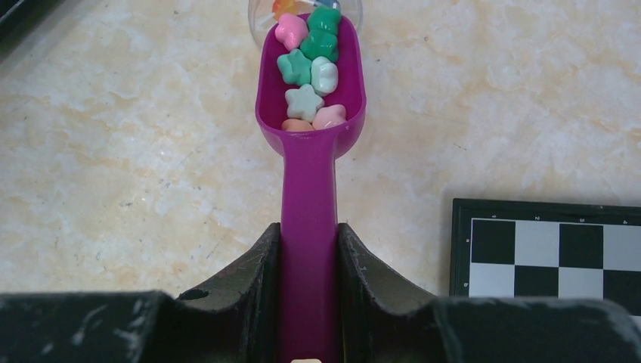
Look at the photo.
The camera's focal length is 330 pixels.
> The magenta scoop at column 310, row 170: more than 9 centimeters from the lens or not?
Yes.
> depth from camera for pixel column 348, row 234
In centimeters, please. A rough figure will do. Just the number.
13
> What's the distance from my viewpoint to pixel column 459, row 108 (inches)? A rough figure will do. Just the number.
11
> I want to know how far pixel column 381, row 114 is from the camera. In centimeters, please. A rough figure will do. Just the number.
29
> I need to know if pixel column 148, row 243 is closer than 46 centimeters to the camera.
Yes.
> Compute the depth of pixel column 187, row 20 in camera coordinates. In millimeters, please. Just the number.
293
